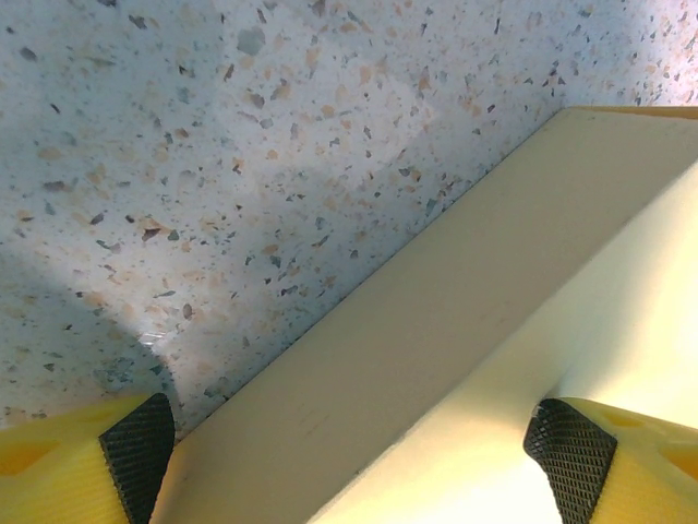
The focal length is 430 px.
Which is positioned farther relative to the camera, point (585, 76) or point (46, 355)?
point (585, 76)

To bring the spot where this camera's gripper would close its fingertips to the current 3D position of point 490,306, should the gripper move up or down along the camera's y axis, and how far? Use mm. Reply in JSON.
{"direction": "up", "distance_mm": 26}

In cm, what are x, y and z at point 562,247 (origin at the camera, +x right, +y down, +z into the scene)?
(3.9, -0.3, 7.7)

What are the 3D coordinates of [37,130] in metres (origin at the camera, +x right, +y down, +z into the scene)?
(-0.050, -0.021, 0.067)

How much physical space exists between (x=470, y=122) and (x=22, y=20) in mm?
86

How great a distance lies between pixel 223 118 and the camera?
0.256ft

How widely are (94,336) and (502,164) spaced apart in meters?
0.10

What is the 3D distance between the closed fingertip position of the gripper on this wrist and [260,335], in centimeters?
2.8

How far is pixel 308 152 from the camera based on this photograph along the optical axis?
0.09 m

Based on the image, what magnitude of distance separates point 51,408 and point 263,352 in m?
0.04

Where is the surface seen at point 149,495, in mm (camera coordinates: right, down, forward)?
(-40, 47, 85)

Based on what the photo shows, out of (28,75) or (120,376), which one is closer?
(28,75)

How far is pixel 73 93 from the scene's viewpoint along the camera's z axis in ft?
0.22

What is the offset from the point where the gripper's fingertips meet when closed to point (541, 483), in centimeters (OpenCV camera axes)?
(4.6, 2.0, 0.9)

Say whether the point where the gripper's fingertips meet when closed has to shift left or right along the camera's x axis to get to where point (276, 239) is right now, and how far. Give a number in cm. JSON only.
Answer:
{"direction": "left", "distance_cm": 1.7}

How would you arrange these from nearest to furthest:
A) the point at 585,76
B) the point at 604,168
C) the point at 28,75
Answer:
the point at 28,75, the point at 604,168, the point at 585,76

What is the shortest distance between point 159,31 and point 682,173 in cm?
9.2

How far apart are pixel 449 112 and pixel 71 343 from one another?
0.09m

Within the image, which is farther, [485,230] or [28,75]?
[485,230]

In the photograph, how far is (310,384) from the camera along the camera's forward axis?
0.09 meters

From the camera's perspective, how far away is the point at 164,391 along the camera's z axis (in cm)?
9.4

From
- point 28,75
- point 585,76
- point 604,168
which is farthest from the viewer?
point 585,76

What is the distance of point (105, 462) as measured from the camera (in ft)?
0.23

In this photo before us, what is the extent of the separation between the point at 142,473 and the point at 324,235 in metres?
0.06

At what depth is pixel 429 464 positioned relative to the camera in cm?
7.7

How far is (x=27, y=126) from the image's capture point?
0.218ft

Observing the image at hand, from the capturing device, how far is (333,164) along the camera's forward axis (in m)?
0.09
